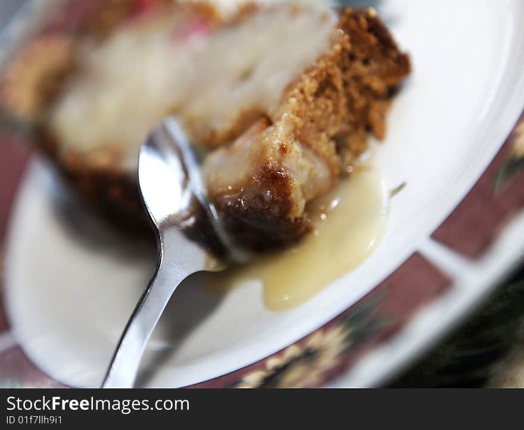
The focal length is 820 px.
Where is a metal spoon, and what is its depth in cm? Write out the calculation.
Pixel: (173, 238)
Endpoints: (130, 386), (180, 126)
Span in the image = sqrt((180 - 130)^2 + (386 - 126)^2) = 265 px
True span: about 7.9 cm
Depth = focal length * true span / span in the image = 820 * 7.9 / 265 = 24.4 cm
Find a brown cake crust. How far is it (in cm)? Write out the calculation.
Pixel: (318, 128)
Endpoints: (238, 242), (386, 30)
Span in the image = sqrt((386 - 238)^2 + (242 - 30)^2) = 259 px
True span: about 7.7 cm
Depth = focal length * true span / span in the image = 820 * 7.7 / 259 = 24.4 cm
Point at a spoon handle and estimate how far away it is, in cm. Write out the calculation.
Pixel: (142, 326)
Endpoints: (111, 388), (173, 265)
Span in the image = sqrt((173 - 111)^2 + (388 - 265)^2) = 138 px
True span: about 3.7 cm
Depth = focal length * true span / span in the image = 820 * 3.7 / 138 = 22.0 cm
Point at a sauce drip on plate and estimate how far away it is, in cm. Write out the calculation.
Pixel: (320, 248)
Endpoints: (211, 292), (388, 194)
Span in the image = sqrt((388 - 211)^2 + (292 - 194)^2) = 202 px
True span: about 5.9 cm
Depth = focal length * true span / span in the image = 820 * 5.9 / 202 = 24.0 cm
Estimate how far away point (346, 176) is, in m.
0.25
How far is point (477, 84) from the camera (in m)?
0.24
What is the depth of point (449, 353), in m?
0.21
